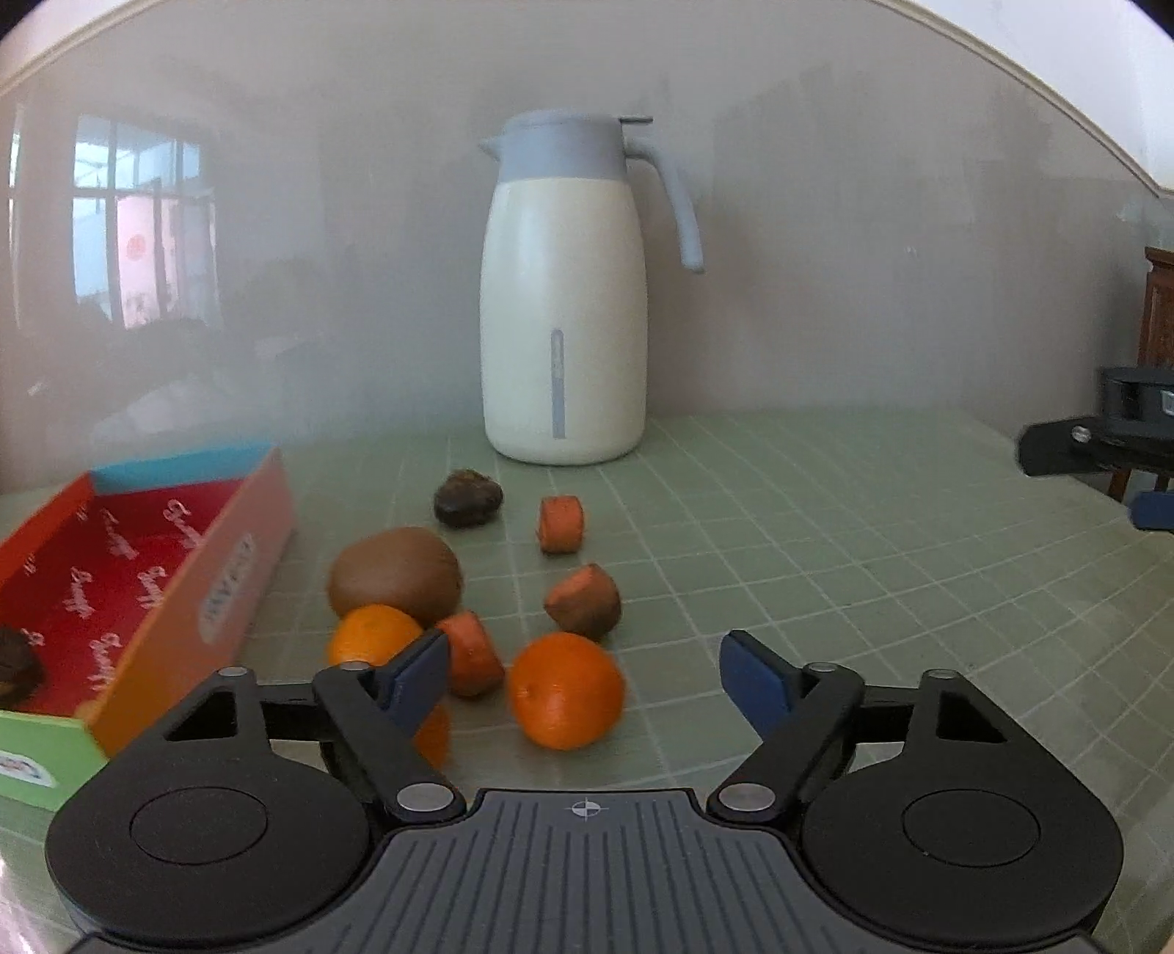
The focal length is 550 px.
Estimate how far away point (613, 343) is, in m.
0.380
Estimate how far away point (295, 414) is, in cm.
47.1
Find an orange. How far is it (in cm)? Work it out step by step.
Pixel: (564, 684)
Edges: (515, 718), (615, 662)
Size in pixels = sqrt((615 - 515)^2 + (718 - 662)^2) = 115 px
Physical size: about 3.8 cm
Distance from the camera = focal length * physical size / size in pixels = 550 * 3.8 / 115 = 18.2 cm
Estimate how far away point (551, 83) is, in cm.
38.9
